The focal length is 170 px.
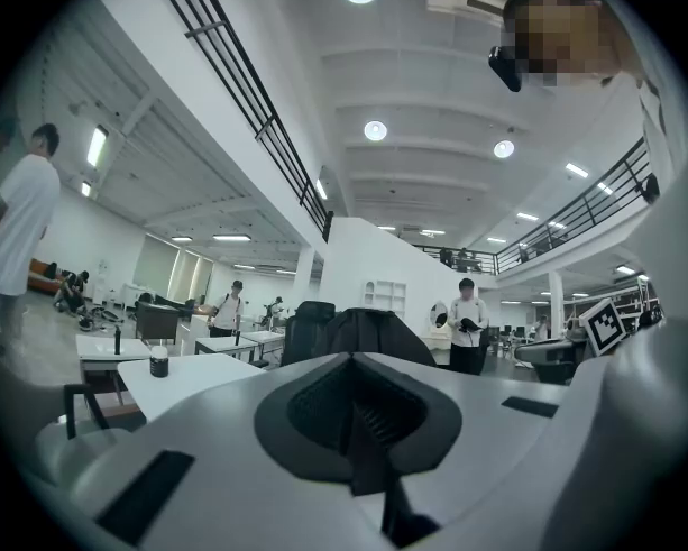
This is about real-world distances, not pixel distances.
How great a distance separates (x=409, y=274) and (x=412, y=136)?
4.079m

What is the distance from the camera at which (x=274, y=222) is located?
307.7 cm

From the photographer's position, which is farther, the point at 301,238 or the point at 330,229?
the point at 330,229

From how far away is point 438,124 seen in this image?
325.8 cm

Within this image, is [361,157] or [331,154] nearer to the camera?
[331,154]

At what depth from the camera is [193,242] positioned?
4321 millimetres

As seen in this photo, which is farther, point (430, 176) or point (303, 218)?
point (430, 176)

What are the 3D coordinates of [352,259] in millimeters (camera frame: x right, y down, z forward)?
(220, -387, 4130)

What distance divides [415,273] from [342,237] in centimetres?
205.5

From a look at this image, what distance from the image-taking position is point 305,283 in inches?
131.58

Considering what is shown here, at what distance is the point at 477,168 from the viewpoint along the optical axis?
4135 millimetres

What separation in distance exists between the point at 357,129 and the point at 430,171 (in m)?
2.849

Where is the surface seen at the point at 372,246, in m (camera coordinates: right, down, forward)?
(0.701, -0.731, 4.147)

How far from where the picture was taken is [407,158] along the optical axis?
468.4cm

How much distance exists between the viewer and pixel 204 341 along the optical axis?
5.126 ft

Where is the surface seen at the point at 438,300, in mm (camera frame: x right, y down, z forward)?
(2179, 581, 3594)

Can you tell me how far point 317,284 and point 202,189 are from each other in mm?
4820

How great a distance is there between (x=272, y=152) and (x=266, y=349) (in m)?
3.186

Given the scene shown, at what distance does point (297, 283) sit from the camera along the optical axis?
10.731ft

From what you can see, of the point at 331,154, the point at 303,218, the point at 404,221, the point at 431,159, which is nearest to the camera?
the point at 303,218

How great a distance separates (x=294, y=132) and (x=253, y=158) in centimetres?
173.4

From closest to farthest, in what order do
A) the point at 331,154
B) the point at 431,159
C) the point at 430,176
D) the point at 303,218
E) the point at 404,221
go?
the point at 303,218, the point at 331,154, the point at 431,159, the point at 430,176, the point at 404,221

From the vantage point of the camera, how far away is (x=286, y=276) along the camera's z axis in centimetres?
627.7
